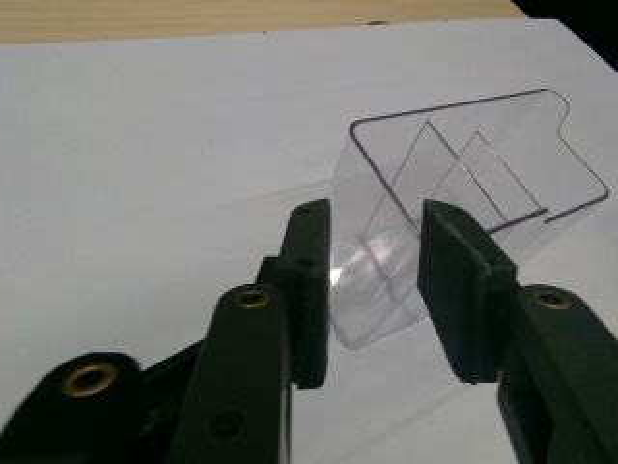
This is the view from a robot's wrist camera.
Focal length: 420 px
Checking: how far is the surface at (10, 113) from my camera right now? 0.256 m
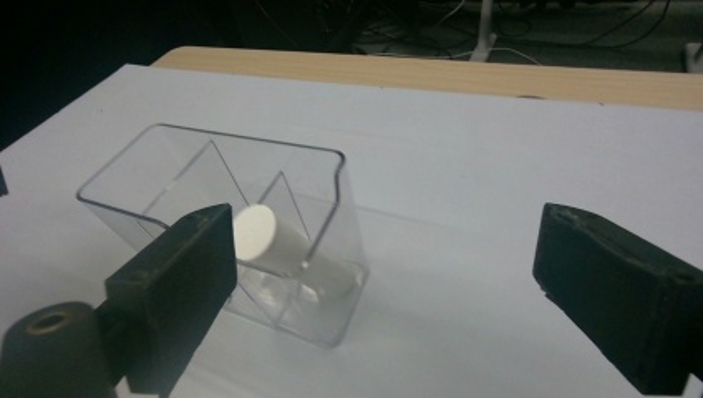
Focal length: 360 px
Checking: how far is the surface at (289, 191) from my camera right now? 0.199 m
